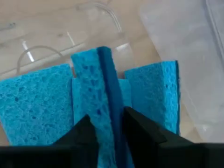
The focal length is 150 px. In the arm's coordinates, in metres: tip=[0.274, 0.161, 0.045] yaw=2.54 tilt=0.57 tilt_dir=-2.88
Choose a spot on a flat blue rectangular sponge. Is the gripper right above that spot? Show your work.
Flat blue rectangular sponge: at (102, 101)
Where the gripper would land: (87, 107)
Gap right in the picture ≈ -0.018 m (measured in the arm's xy plane; from this camera angle, the point appears right of the landing spot)
Gap up in the picture ≈ 0.009 m
Picture right, in the arm's axes = (cos(yaw), sin(yaw)) = (cos(2.54), sin(2.54)) = (-0.824, 0.566)
Picture up, in the arm's axes = (-sin(yaw), cos(yaw)) = (-0.566, -0.824)
Move = gap right × picture right + gap up × picture up = -0.018 × (-0.824, 0.566) + 0.009 × (-0.566, -0.824) = (0.010, -0.018) m
Goal = tip + move = (0.274, 0.161) + (0.010, -0.018) = (0.284, 0.143) m
Length of the move = √(0.010² + (-0.018)²) = 0.021 m
Lined up (within 0.02 m)? 0.021 ≥ 0.02, so no
